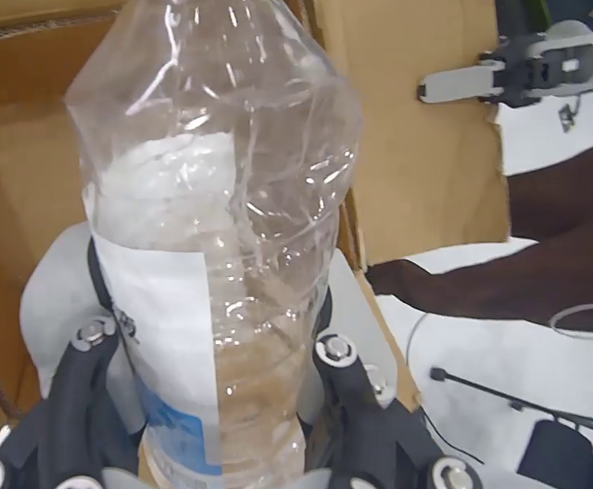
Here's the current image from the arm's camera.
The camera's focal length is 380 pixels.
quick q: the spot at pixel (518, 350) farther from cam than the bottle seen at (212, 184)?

yes

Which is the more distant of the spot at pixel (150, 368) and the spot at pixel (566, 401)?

the spot at pixel (566, 401)

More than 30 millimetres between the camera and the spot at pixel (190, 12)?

yes

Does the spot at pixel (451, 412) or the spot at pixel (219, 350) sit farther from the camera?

the spot at pixel (451, 412)

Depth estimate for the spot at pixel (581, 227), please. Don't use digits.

seven hundred eighty-six millimetres

